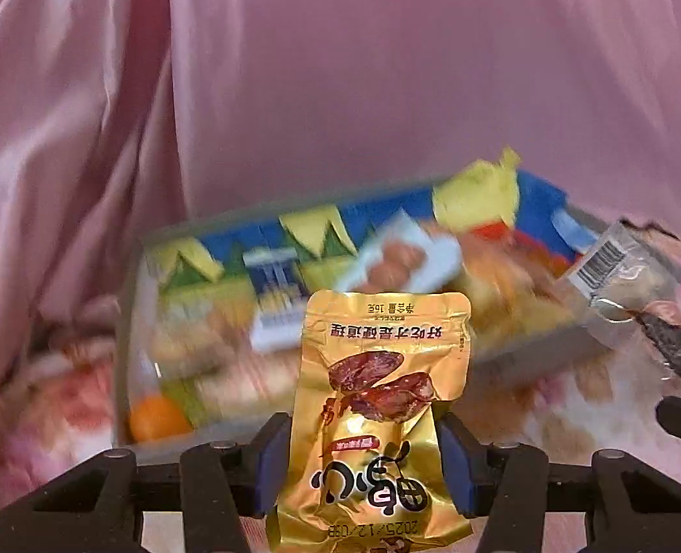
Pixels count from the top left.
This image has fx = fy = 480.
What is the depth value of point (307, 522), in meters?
0.13 m.
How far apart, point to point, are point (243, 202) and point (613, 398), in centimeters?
35 cm.
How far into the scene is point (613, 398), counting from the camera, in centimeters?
27 cm.
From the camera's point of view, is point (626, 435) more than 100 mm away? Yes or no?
Yes.
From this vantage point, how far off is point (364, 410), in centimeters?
15 cm.
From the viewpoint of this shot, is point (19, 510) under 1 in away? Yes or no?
No.
